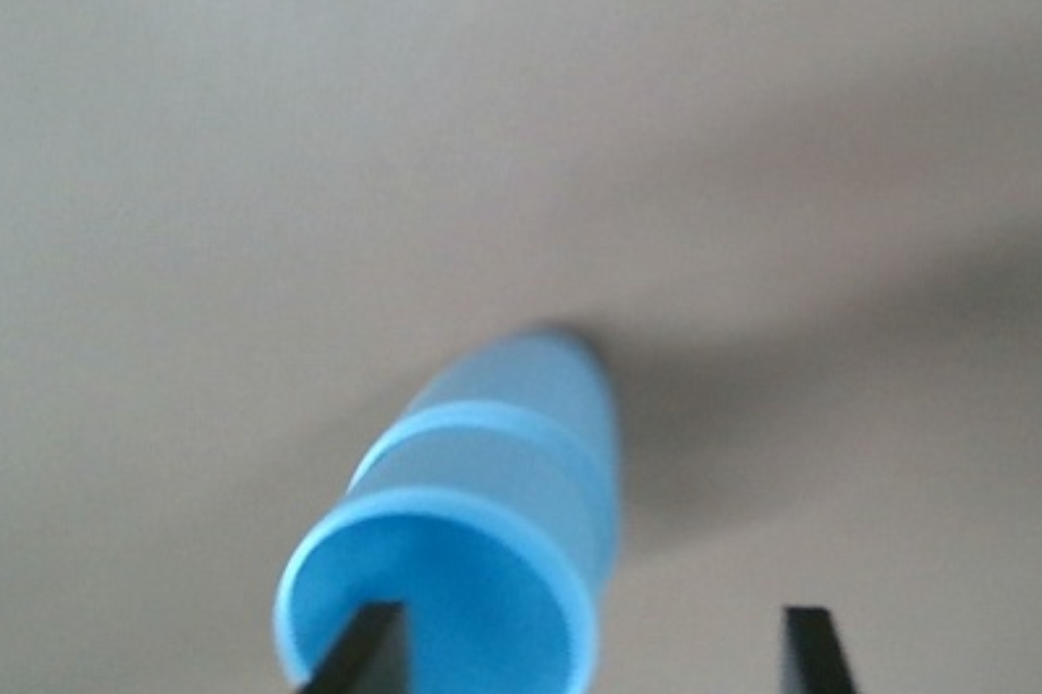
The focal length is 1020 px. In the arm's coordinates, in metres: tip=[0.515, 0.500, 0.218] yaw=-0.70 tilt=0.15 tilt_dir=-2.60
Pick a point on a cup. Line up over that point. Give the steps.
Cup: pixel (480, 514)
Where the gripper would land: (662, 299)
Offset right in the picture ≈ -0.035 m
Offset up in the picture ≈ -0.010 m
Picture right, in the arm's axes = (cos(yaw), sin(yaw)) = (cos(-0.70), sin(-0.70)) = (0.765, -0.644)
Picture up, in the arm's axes = (-sin(yaw), cos(yaw)) = (0.644, 0.765)
Move = offset right * picture right + offset up * picture up = -0.035 * (0.765, -0.644) + (-0.010) * (0.644, 0.765) = (-0.033, 0.015) m
Target = tip + move = (0.515, 0.500) + (-0.033, 0.015) = (0.482, 0.515) m
Length of the move = sqrt((-0.033)^2 + 0.015^2) = 0.036 m
Already lined up (within 0.02 m)? 0.036 >= 0.02, so no
